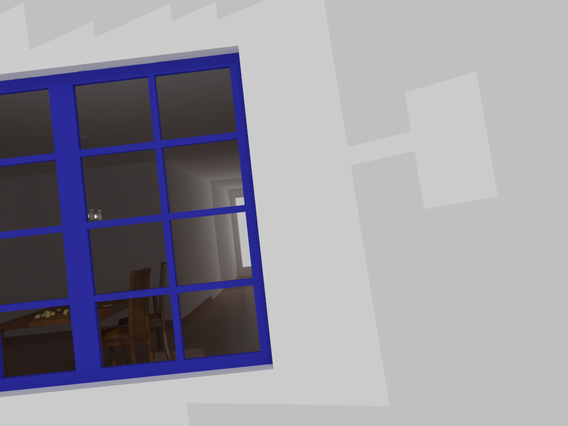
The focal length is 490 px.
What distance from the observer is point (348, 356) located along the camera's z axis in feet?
7.01

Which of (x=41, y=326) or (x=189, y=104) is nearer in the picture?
(x=189, y=104)

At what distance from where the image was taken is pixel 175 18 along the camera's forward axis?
219 cm

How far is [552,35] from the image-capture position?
2137 mm

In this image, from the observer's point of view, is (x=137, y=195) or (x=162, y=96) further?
(x=137, y=195)

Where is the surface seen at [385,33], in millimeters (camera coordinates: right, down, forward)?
(444, -790, 2159)

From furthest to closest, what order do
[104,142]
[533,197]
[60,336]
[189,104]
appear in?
[60,336]
[104,142]
[189,104]
[533,197]

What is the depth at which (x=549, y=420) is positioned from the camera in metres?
2.10

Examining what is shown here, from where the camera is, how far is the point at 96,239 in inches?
293

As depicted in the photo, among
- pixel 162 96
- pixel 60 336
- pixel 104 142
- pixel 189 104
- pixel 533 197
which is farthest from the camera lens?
pixel 60 336

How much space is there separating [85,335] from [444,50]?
6.75 feet

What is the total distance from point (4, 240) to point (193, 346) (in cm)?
375

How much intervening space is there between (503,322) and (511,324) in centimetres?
3

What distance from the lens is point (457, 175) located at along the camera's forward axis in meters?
2.14

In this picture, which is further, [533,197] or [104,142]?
[104,142]

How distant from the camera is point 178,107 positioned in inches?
177

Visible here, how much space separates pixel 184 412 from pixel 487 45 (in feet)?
6.81

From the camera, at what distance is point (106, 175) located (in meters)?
7.45

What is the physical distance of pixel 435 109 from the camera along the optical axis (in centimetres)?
215

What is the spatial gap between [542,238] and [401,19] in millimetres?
1131

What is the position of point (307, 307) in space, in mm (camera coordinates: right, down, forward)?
(100, 412, 2144)

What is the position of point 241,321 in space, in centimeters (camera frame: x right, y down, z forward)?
(-62, 158, 715)

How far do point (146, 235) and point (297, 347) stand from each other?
18.7ft
